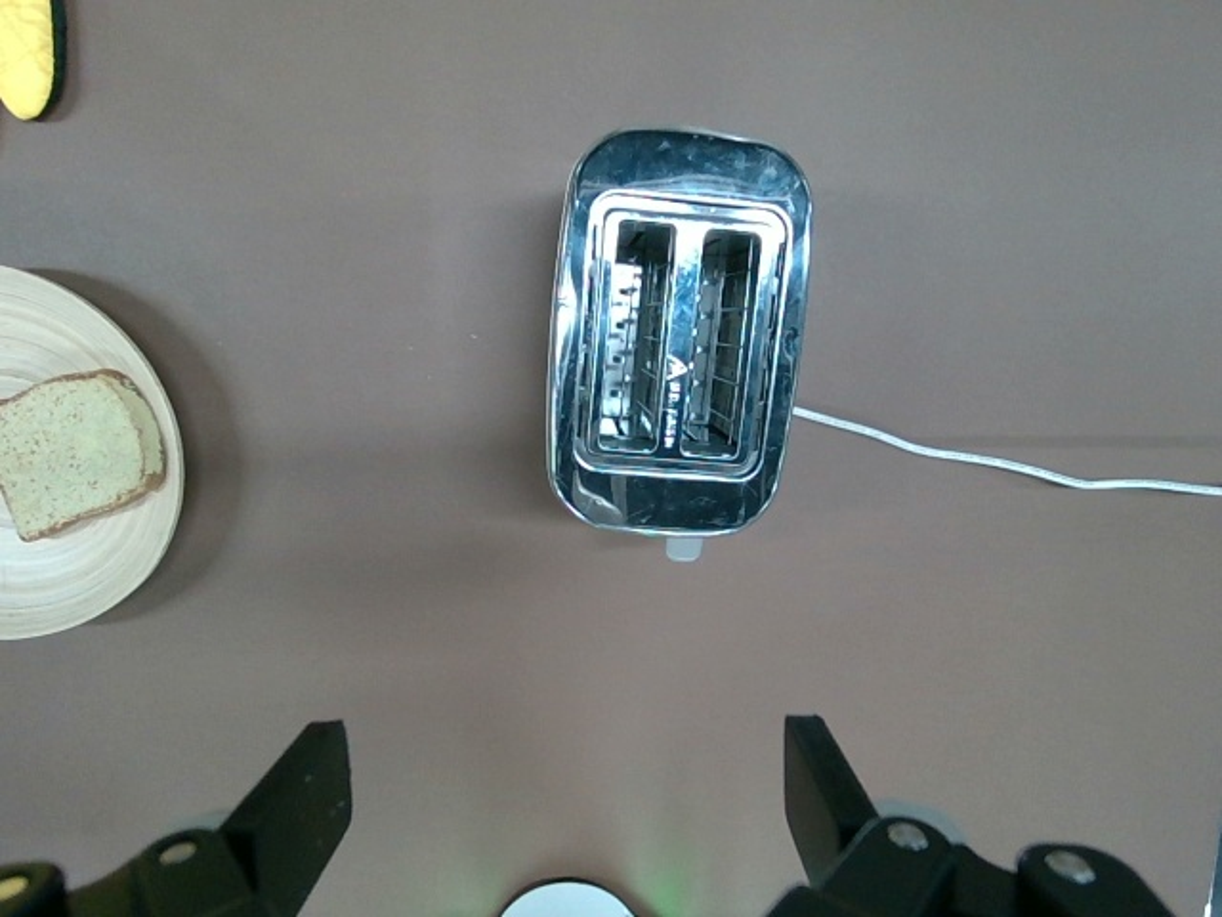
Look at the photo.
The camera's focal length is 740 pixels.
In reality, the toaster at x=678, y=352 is 15.4 cm wide.
